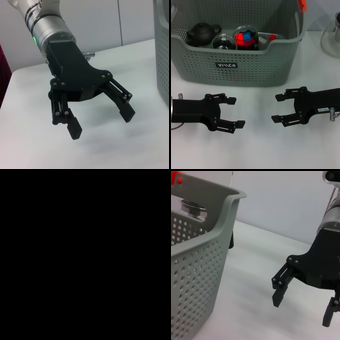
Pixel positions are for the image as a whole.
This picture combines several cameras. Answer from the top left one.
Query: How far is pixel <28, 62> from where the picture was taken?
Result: Pixel <28, 62> sits about 73.9cm away.
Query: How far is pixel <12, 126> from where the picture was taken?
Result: Pixel <12, 126> sits about 45.0cm away.
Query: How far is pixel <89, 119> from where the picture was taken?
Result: Pixel <89, 119> sits about 41.4cm away.
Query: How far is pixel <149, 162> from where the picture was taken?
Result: Pixel <149, 162> sits about 30.3cm away.
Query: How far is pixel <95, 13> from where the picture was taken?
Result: Pixel <95, 13> sits about 67.8cm away.
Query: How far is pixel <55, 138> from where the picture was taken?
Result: Pixel <55, 138> sits about 39.0cm away.
